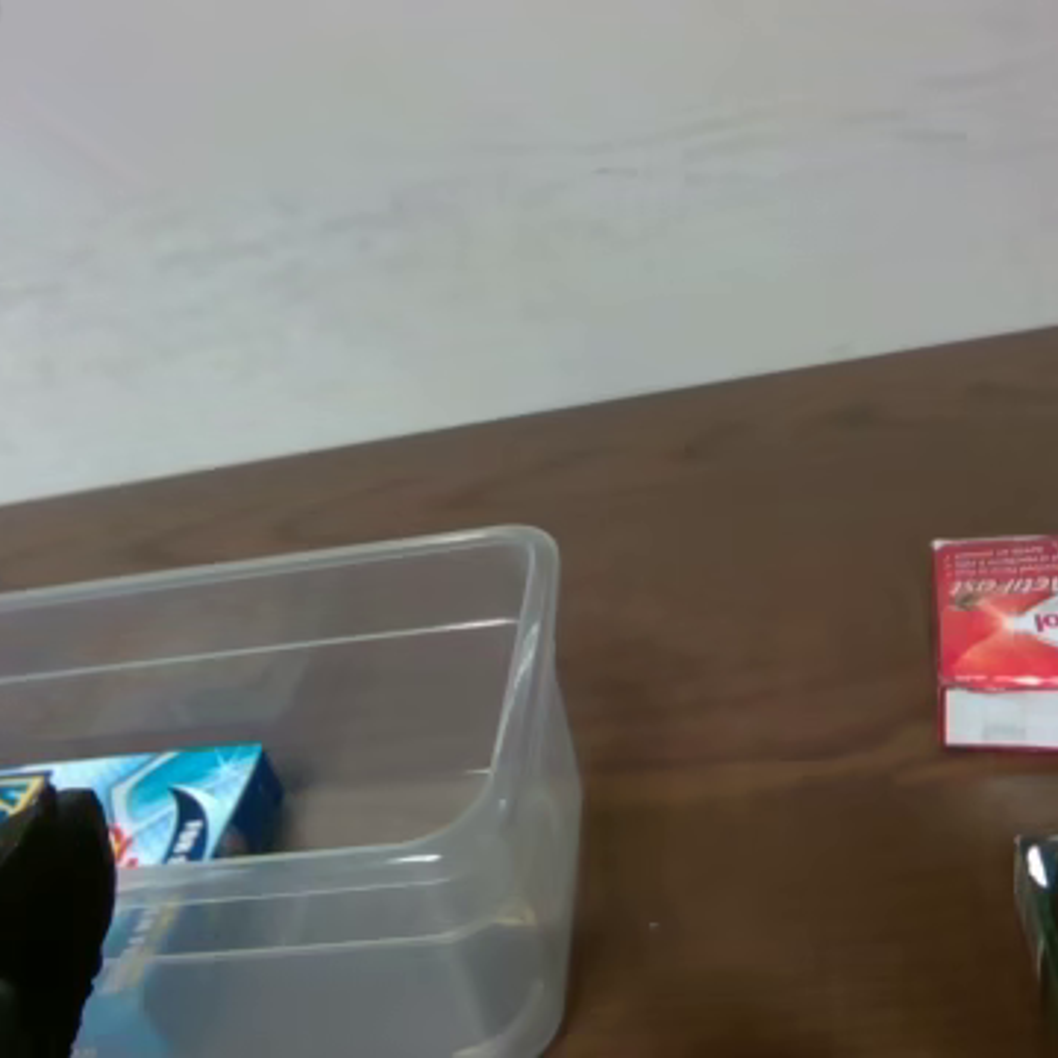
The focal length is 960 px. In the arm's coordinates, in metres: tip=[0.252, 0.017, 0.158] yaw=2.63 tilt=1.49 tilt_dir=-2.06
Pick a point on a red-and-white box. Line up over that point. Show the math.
Red-and-white box: at (1056, 671)
Spot straight below the gripper: below the picture
Offset right in the picture ≈ 0.115 m
Offset up in the picture ≈ 0.170 m
Picture right, in the arm's axes = (cos(yaw), sin(yaw)) = (cos(2.63), sin(2.63)) = (-0.872, 0.490)
Picture up, in the arm's axes = (-sin(yaw), cos(yaw)) = (-0.490, -0.872)
Move = offset right × picture right + offset up × picture up = 0.115 × (-0.872, 0.490) + 0.170 × (-0.490, -0.872) = (-0.184, -0.092) m
Target = tip + move = (0.252, 0.017) + (-0.184, -0.092) = (0.068, -0.075) m
Length of the move = √((-0.184)² + (-0.092)²) = 0.206 m
Lined up already (within 0.02 m)? 0.206 ≥ 0.02, so no
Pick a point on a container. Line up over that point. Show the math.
Container: at (371, 941)
Spot straight below the gripper: below the picture
Offset right in the picture ≈ -0.072 m
Offset up in the picture ≈ 0.072 m
Picture right, in the arm's axes = (cos(yaw), sin(yaw)) = (cos(2.63), sin(2.63)) = (-0.872, 0.490)
Picture up, in the arm's axes = (-sin(yaw), cos(yaw)) = (-0.490, -0.872)
Move = offset right × picture right + offset up × picture up = -0.072 × (-0.872, 0.490) + 0.072 × (-0.490, -0.872) = (0.028, -0.098) m
Target = tip + move = (0.252, 0.017) + (0.028, -0.098) = (0.280, -0.081) m
Length of the move = √(0.028² + (-0.098)²) = 0.102 m
Lined up already (within 0.02 m)? 0.102 ≥ 0.02, so no
